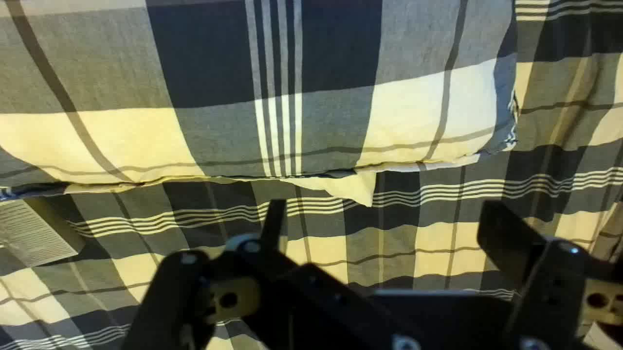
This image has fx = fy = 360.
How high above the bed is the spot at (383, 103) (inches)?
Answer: 8.5 inches
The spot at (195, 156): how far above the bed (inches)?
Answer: 8.5 inches
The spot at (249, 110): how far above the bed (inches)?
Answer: 8.7 inches
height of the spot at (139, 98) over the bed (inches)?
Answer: 9.0 inches
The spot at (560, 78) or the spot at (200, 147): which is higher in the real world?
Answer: The spot at (200, 147)
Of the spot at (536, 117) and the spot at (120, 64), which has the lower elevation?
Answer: The spot at (536, 117)
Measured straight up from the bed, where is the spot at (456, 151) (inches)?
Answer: 8.0 inches
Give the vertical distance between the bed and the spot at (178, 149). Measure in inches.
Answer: 8.6 inches
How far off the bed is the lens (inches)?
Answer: 19.4 inches
